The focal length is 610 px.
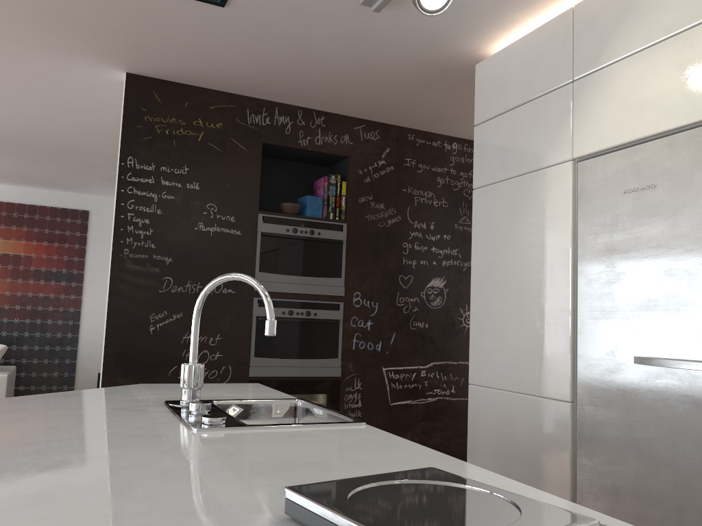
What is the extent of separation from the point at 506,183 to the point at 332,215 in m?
1.45

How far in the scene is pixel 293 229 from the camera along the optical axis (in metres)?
3.72

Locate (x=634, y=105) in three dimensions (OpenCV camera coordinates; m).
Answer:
(0.97, -0.54, 2.08)

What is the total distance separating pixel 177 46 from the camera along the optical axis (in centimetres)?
304

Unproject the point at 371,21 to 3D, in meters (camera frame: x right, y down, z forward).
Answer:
(0.09, -1.08, 2.70)

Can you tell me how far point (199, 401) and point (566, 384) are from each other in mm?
1355

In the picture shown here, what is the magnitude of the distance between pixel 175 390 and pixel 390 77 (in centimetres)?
204

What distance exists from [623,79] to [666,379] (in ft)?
3.40

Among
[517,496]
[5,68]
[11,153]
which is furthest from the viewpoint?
[11,153]

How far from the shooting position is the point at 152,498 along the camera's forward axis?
913mm

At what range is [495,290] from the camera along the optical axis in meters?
2.68

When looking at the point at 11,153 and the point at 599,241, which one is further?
the point at 11,153

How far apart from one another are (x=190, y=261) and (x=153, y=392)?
1455 millimetres

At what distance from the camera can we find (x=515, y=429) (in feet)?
8.19

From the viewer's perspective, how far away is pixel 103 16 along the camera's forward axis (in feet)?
9.06

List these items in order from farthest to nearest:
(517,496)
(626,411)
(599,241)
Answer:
1. (599,241)
2. (626,411)
3. (517,496)

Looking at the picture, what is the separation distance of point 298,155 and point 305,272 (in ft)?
2.58

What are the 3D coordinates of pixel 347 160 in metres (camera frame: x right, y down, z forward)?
(-0.02, -0.67, 3.96)

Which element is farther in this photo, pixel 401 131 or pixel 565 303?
pixel 401 131

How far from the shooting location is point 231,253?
3562 millimetres

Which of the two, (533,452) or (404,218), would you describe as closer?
(533,452)

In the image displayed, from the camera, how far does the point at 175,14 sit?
107 inches

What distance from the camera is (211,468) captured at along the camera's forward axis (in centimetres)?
107
